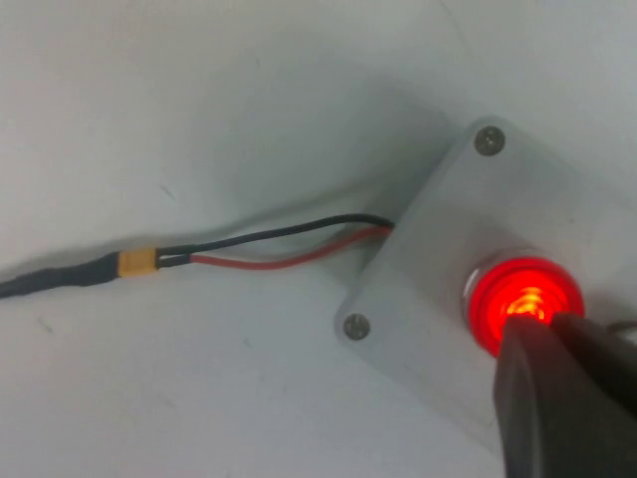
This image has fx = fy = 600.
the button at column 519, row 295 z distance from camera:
14.5 cm
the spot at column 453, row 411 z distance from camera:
16.9 cm
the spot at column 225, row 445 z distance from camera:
24.9 cm
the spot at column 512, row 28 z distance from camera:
21.8 cm
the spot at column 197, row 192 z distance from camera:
24.3 cm
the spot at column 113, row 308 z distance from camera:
25.3 cm
